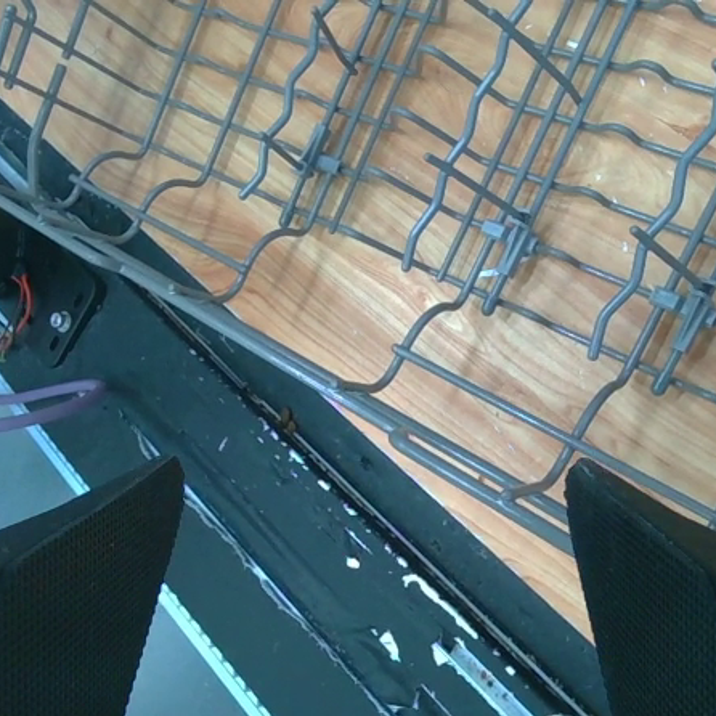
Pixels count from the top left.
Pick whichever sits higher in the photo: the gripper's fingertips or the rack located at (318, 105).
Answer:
the rack located at (318, 105)
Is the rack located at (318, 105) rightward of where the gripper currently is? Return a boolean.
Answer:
false
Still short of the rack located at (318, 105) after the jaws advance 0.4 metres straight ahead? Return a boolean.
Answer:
false
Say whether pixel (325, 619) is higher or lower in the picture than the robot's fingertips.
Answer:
lower
